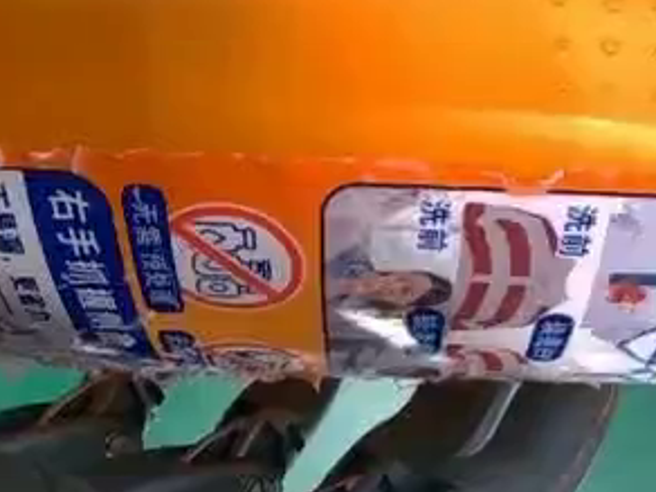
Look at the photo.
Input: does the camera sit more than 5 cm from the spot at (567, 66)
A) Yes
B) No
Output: A)
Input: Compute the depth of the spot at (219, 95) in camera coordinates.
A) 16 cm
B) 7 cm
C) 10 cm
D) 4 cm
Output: C)
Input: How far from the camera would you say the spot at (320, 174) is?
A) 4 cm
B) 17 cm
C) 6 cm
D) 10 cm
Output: D)
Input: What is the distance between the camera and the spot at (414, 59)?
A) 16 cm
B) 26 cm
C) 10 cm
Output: C)
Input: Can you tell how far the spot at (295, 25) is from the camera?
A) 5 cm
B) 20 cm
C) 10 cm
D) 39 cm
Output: C)
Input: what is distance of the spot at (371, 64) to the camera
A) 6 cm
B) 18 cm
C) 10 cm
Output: C)
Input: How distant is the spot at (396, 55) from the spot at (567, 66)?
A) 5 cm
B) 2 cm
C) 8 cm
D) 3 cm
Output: B)
